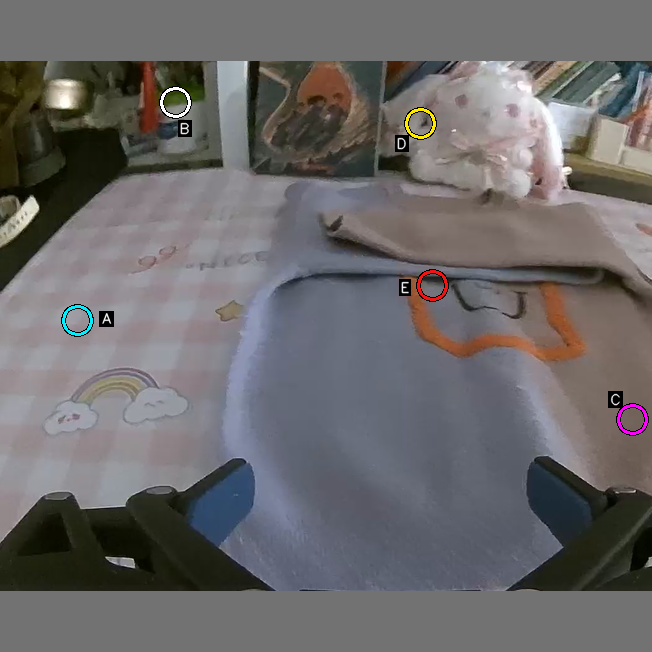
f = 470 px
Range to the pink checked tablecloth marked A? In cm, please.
36.1 cm

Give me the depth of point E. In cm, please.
37.6 cm

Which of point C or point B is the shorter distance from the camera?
point C

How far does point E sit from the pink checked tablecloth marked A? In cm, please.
30.0 cm

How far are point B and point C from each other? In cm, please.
70.0 cm

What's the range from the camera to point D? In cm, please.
55.0 cm

